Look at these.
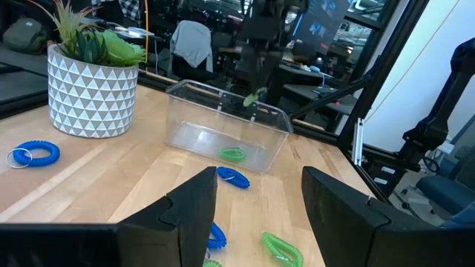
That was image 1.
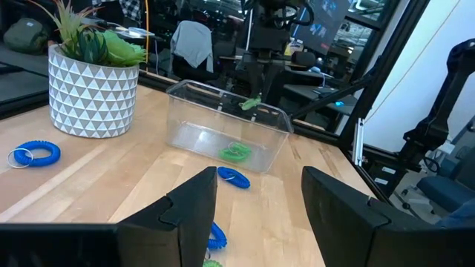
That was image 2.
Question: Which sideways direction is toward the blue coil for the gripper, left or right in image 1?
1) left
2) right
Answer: 1) left

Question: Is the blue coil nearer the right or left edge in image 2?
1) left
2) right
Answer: 1) left

